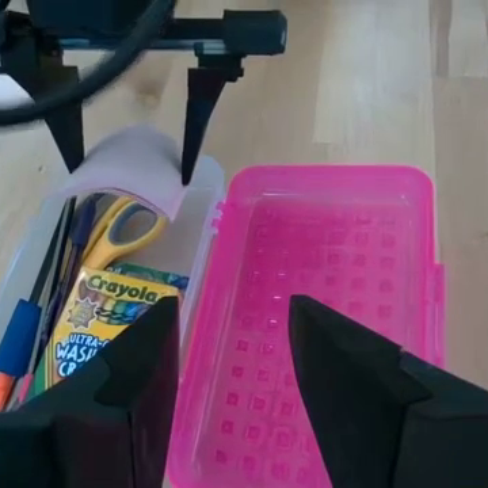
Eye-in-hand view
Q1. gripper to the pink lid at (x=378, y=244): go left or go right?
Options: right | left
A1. right

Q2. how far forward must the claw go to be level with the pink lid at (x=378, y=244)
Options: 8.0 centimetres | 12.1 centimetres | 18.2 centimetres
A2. 18.2 centimetres

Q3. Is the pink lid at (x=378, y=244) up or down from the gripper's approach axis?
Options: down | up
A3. down

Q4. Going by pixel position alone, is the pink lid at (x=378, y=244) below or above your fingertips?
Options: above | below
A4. above

